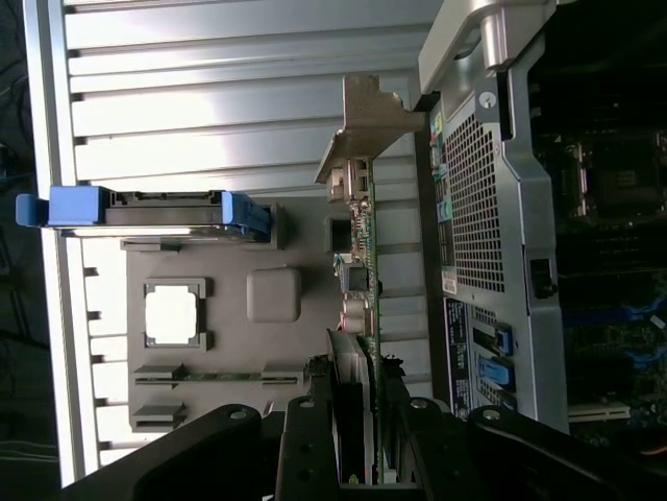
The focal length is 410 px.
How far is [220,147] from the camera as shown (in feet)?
1.220

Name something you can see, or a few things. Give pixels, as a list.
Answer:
- gpu [366, 209]

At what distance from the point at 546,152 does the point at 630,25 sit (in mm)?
103

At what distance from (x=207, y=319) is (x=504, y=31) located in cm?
30.6

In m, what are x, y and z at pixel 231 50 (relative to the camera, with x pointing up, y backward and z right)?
(0.187, -0.371, -0.092)

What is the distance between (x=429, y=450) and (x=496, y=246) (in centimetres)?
17.4

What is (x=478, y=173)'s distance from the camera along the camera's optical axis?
25.4cm

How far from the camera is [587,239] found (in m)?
0.350

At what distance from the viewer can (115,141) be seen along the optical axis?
0.375 metres

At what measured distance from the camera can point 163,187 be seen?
1.222 feet

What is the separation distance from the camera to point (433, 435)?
0.298 ft

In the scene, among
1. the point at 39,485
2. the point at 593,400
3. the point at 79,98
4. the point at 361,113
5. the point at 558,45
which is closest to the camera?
the point at 361,113

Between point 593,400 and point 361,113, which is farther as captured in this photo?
point 593,400

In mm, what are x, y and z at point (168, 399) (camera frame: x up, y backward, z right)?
(-128, -364, -146)

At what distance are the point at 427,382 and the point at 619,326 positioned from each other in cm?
17.3

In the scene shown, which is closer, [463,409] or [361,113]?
[361,113]

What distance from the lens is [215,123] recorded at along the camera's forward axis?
1.217 ft

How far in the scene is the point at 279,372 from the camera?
343 mm
